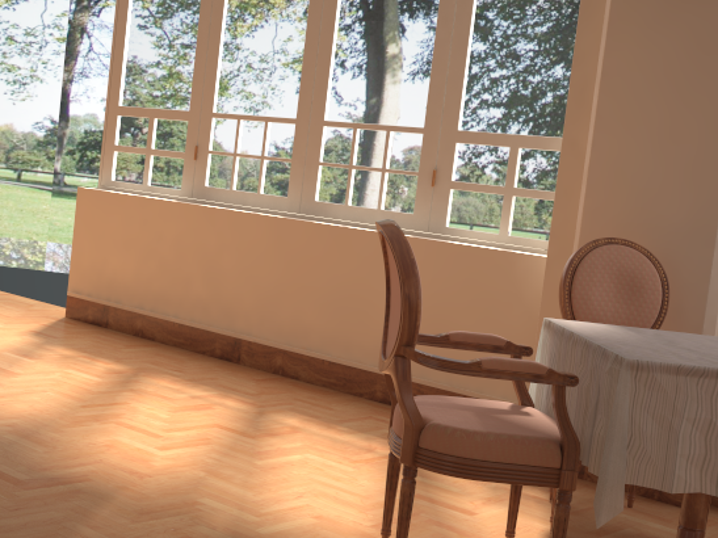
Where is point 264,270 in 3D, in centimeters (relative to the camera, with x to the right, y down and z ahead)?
(-49, 1, 600)

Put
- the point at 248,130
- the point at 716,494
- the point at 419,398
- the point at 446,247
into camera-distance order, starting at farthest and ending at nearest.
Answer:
the point at 248,130
the point at 446,247
the point at 419,398
the point at 716,494

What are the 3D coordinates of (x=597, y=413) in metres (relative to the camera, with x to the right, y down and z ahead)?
(0.60, 0.36, 2.94)

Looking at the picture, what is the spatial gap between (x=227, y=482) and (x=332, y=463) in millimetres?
535

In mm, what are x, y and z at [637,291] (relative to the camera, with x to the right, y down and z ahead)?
(966, 80, 4070)

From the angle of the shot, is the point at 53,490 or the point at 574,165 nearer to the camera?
the point at 53,490

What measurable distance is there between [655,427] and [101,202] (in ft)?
15.4

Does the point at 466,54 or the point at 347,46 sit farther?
the point at 347,46

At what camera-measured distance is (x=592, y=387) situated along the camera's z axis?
300 cm

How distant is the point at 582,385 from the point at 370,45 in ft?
10.2

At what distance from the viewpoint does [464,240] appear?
17.7 feet

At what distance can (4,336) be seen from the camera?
6100 mm

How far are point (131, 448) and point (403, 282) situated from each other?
1.58 metres

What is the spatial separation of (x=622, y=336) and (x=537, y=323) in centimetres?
171

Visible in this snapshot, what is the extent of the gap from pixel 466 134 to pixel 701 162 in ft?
4.77

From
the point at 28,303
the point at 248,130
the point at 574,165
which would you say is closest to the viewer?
the point at 574,165

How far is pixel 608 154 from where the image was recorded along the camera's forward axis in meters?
4.40

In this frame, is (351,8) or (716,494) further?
(351,8)

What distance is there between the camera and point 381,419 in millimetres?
5121

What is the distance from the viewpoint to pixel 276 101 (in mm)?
6194

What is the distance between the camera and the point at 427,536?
347 centimetres

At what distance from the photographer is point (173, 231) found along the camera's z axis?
6454 mm

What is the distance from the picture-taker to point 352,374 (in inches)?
221
